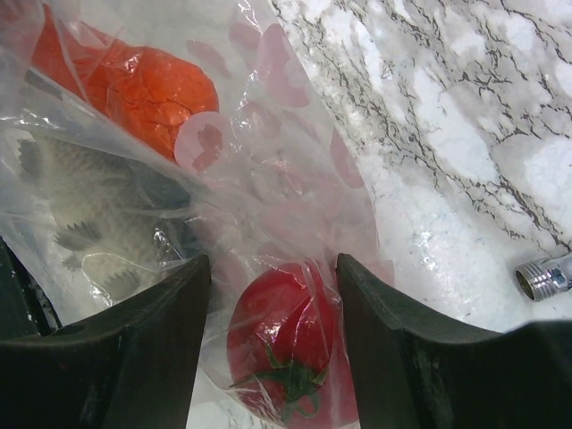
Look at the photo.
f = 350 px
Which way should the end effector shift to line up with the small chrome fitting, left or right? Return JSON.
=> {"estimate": "right"}
